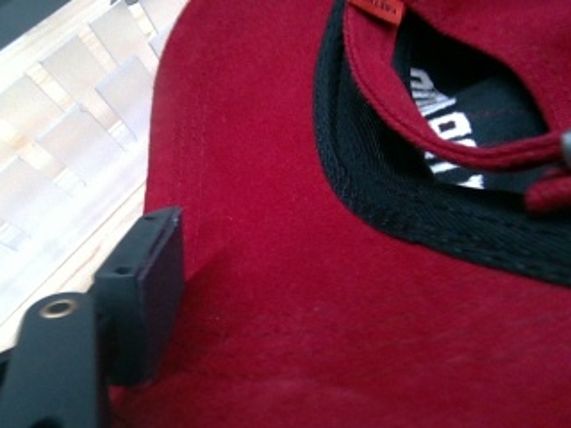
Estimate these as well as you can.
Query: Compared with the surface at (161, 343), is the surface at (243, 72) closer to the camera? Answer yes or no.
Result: No
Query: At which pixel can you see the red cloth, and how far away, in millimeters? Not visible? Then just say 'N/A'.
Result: (316, 268), 106 mm
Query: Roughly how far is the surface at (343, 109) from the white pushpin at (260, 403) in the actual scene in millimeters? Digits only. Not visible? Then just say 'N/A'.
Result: N/A
